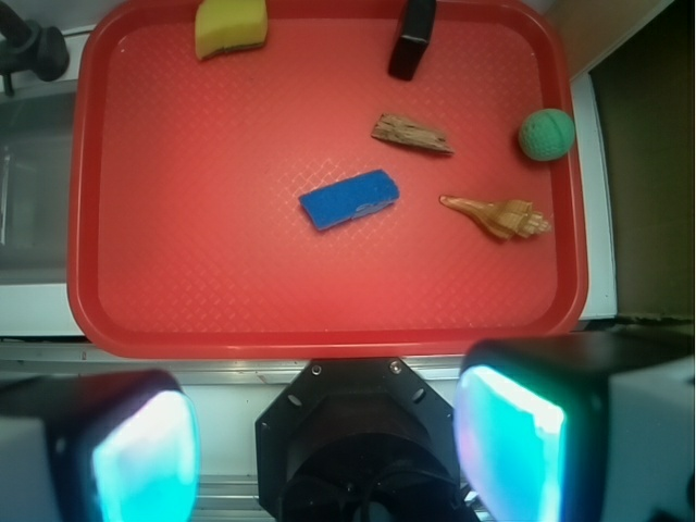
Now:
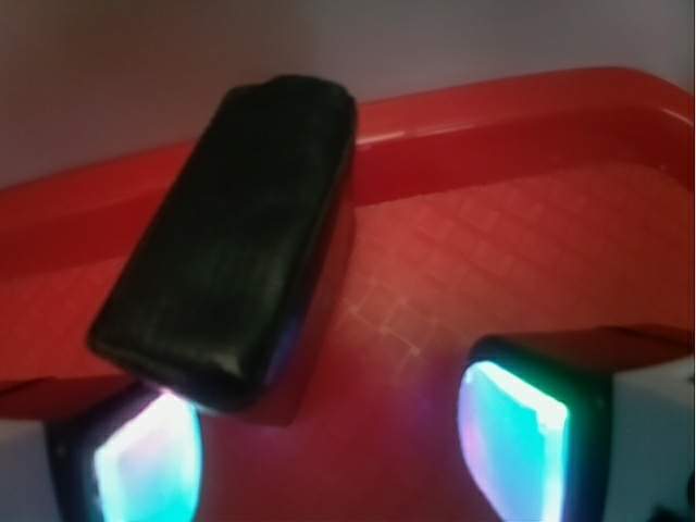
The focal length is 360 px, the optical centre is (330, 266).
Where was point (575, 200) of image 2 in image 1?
[488, 32]
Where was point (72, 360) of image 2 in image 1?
[341, 45]
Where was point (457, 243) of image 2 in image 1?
[453, 35]
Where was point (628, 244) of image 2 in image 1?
[499, 45]
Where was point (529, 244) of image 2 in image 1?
[472, 39]
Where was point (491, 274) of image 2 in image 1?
[460, 44]
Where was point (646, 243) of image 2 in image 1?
[505, 46]
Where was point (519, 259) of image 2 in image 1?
[468, 42]
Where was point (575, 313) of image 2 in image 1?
[480, 57]
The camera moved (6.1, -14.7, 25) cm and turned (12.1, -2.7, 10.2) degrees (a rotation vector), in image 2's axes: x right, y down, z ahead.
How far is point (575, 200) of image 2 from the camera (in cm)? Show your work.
Match in image 1: (488, 32)
Lens distortion: too large to triangulate
Estimated depth ~ 8.5 cm
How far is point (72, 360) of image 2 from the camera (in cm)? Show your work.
Match in image 1: (341, 45)
Lens distortion: too large to triangulate
Estimated depth ~ 8.5 cm
